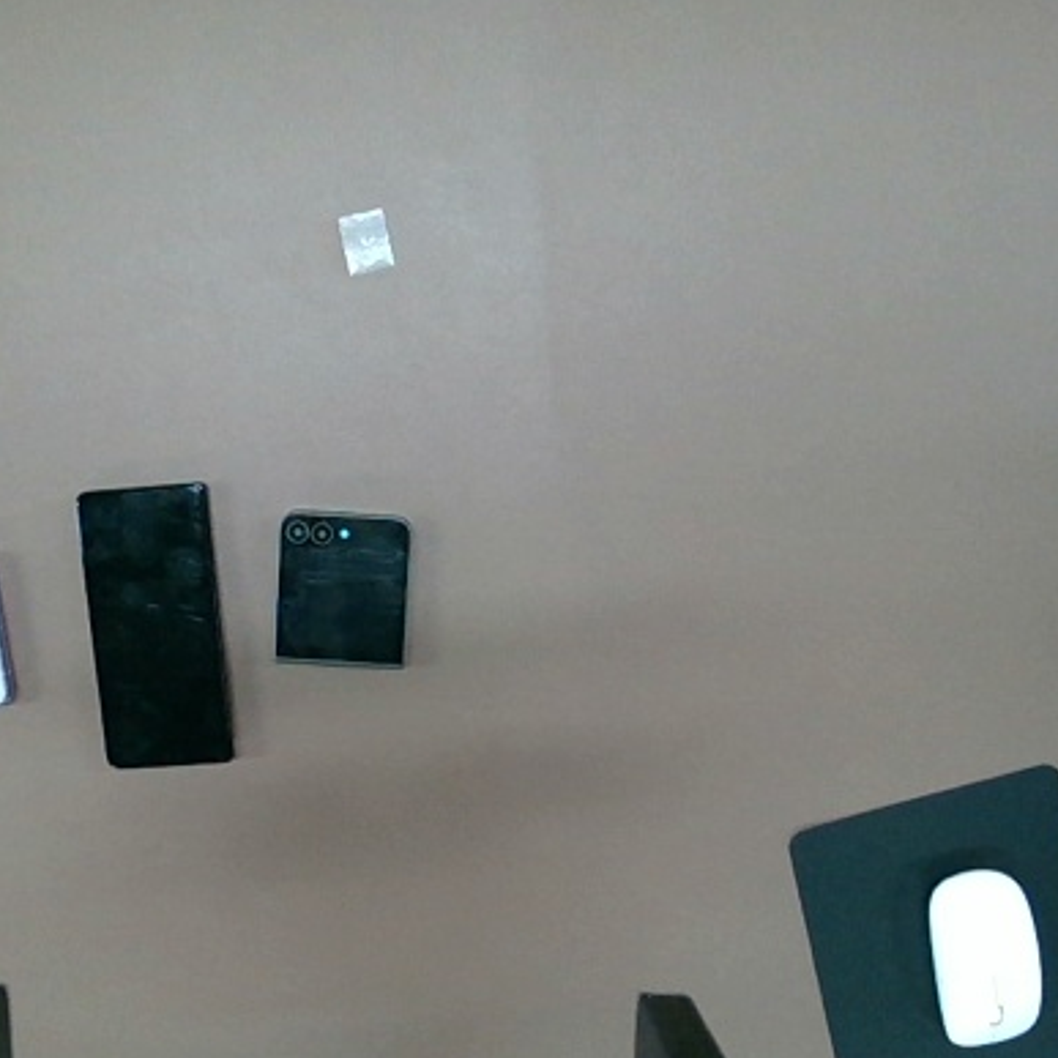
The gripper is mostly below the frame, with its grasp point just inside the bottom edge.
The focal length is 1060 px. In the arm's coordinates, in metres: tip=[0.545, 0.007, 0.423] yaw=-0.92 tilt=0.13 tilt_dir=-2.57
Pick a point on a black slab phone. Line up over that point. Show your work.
Black slab phone: at (345, 561)
Going straight down, the gripper lands at: (382, 563)
Gap right in the image ≈ -0.020 m
Gap up in the image ≈ 0.002 m
Image right, in the arm's axes = (cos(yaw), sin(yaw)) = (cos(-0.92), sin(-0.92)) = (0.606, -0.796)
Image up, in the arm's axes = (-sin(yaw), cos(yaw)) = (0.796, 0.606)
Move = gap right · image right + gap up · image up = -0.020 · (0.606, -0.796) + 0.002 · (0.796, 0.606) = (-0.011, 0.017) m
Target = tip + move = (0.545, 0.007) + (-0.011, 0.017) = (0.534, 0.024) m
Distance to move = √((-0.011)² + 0.017²) = 0.02025 m
Lined up to begin with (within 0.02 m)? 0.02025 ≥ 0.02, so no
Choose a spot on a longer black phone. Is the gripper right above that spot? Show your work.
Longer black phone: at (146, 534)
Going straight down, the gripper lands at: (382, 563)
Gap right in the image ≈ -0.127 m
Gap up in the image ≈ 0.019 m
Image right, in the arm's axes = (cos(yaw), sin(yaw)) = (cos(-0.92), sin(-0.92)) = (0.606, -0.796)
Image up, in the arm's axes = (-sin(yaw), cos(yaw)) = (0.796, 0.606)
Move = gap right · image right + gap up · image up = -0.127 · (0.606, -0.796) + 0.019 · (0.796, 0.606) = (-0.062, 0.113) m
Target = tip + move = (0.545, 0.007) + (-0.062, 0.113) = (0.483, 0.120) m
Distance to move = √((-0.062)² + 0.113²) = 0.129 m
Lined up (within 0.02 m)? 0.129 ≥ 0.02, so no
